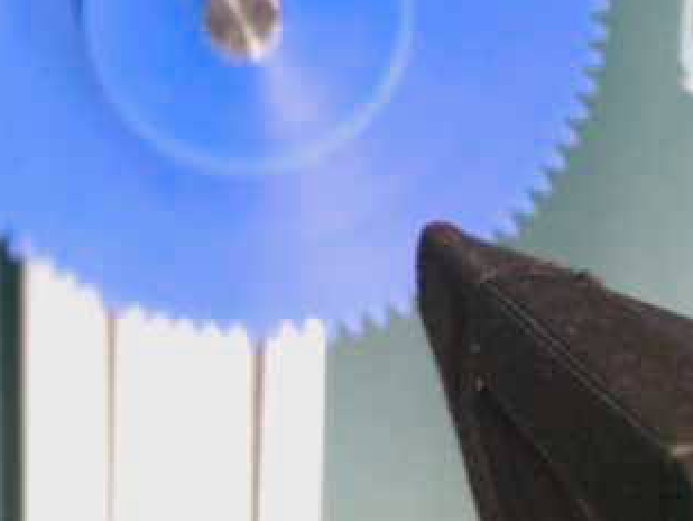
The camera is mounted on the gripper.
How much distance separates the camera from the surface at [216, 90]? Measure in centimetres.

23.5 centimetres

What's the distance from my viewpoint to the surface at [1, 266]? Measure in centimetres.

30.2 centimetres

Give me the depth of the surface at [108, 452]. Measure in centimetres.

30.4 centimetres

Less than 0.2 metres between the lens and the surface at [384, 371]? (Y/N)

N

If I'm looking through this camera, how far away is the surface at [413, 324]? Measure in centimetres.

30.6 centimetres

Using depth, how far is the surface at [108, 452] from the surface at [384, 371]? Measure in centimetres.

6.1 centimetres

